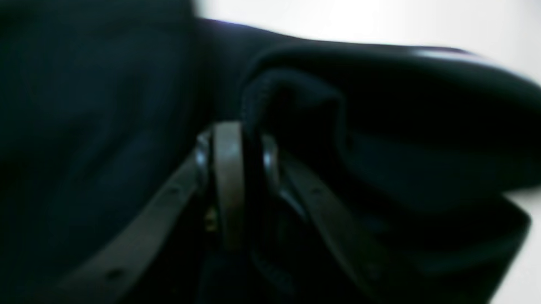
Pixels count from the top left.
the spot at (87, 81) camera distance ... 0.177 metres.
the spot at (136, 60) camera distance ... 0.182 metres.
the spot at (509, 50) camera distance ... 0.275 metres.
